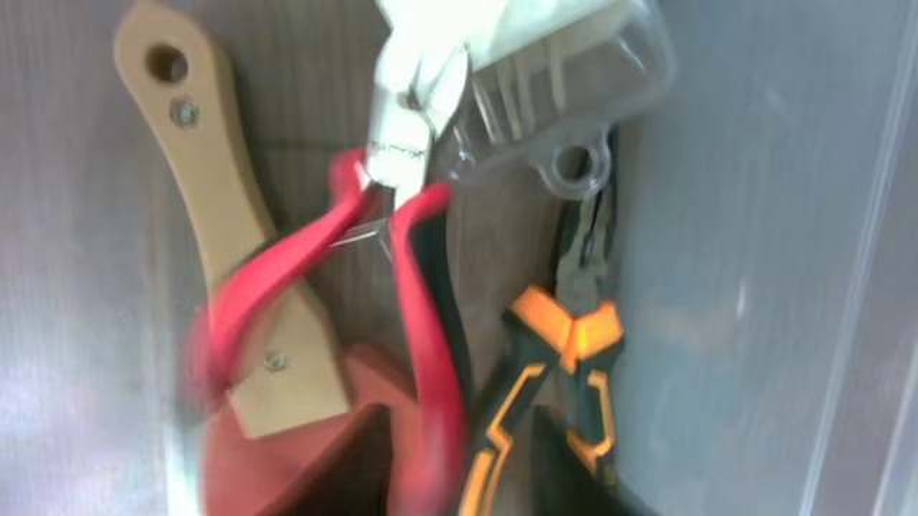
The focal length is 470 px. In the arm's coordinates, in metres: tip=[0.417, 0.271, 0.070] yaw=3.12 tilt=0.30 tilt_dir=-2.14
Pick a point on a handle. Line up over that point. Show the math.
Handle: pixel (174, 66)
Where the gripper would land: (421, 315)
Gap right in the picture ≈ -0.074 m
Gap up in the picture ≈ 0.082 m
Picture right, in the arm's axes = (cos(yaw), sin(yaw)) = (cos(3.12), sin(3.12)) = (-1.000, 0.022)
Picture up, in the arm's axes = (-sin(yaw), cos(yaw)) = (-0.022, -1.000)
Move = gap right * picture right + gap up * picture up = -0.074 * (-1.000, 0.022) + 0.082 * (-0.022, -1.000) = (0.072, -0.084) m
New position = tip + move = (0.417, 0.271) + (0.072, -0.084) = (0.489, 0.187) m
Distance to move = sqrt(0.072^2 + (-0.084)^2) = 0.111 m
Lined up before the move (within 0.02 m)? 0.111 >= 0.02, so no
